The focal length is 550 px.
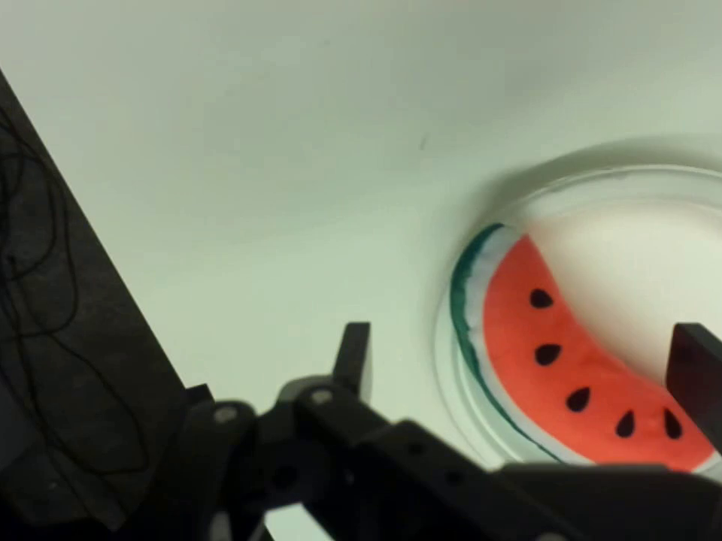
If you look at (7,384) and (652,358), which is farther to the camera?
(7,384)

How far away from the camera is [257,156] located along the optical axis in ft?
0.889

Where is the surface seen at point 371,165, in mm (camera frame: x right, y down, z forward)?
(5, -48, 251)

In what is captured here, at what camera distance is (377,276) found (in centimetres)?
27.4

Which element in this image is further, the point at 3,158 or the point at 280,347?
the point at 3,158

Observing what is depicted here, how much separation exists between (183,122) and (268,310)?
0.105m

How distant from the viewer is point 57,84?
0.299 meters

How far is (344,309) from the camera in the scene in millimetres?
290

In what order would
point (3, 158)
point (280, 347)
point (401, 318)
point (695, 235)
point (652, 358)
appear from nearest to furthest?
point (695, 235) → point (652, 358) → point (401, 318) → point (280, 347) → point (3, 158)

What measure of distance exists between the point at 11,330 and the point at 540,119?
1874 millimetres

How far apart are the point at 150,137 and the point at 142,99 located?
0.019m

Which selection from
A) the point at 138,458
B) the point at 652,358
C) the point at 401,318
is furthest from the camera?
the point at 138,458

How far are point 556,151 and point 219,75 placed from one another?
0.509 ft

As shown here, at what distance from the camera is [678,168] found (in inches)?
8.04

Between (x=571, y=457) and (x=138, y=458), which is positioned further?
(x=138, y=458)

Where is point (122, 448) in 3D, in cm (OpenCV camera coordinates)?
(-72.9, 55.2, 177.8)

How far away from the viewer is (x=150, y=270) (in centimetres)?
32.7

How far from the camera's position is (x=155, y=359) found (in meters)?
1.565

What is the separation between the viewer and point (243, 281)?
12.04 inches

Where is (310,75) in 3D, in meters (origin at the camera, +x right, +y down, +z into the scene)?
(-0.021, -0.085, 0.245)

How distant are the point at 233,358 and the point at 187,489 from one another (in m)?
0.246

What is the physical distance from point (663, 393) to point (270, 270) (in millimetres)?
195

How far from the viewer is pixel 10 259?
160.3 centimetres
